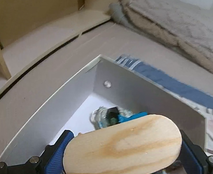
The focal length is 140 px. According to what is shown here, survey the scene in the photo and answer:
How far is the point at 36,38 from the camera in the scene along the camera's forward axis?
1.626ft

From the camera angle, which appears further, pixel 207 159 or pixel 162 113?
pixel 162 113

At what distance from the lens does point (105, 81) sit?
305 millimetres

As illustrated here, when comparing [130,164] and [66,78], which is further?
[66,78]

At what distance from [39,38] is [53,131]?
1.402 feet

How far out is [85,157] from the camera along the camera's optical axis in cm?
8.4

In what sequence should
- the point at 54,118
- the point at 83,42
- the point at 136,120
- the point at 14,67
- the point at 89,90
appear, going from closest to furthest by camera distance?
1. the point at 136,120
2. the point at 54,118
3. the point at 89,90
4. the point at 14,67
5. the point at 83,42

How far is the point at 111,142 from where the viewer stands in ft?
0.292

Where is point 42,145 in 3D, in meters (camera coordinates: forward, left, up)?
(0.215, 0.121, -0.104)

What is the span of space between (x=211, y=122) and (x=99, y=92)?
13.95 inches

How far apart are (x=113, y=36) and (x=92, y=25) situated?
120 millimetres

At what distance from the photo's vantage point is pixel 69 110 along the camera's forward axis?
10.61 inches

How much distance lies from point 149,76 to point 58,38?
1.232 ft

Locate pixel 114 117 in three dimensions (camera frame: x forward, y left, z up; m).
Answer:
(0.271, -0.016, -0.062)

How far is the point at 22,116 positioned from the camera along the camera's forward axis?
28.9cm

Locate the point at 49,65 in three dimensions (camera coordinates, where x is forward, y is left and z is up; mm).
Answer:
(425, 192, 75)

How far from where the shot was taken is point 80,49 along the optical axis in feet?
1.633

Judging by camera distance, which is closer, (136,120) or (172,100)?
(136,120)

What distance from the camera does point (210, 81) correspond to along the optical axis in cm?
49.0

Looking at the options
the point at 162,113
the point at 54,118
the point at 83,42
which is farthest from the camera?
the point at 83,42

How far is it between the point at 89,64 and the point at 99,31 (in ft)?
1.438

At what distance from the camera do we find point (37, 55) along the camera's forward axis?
0.409 m

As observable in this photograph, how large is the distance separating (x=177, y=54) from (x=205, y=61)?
0.156m
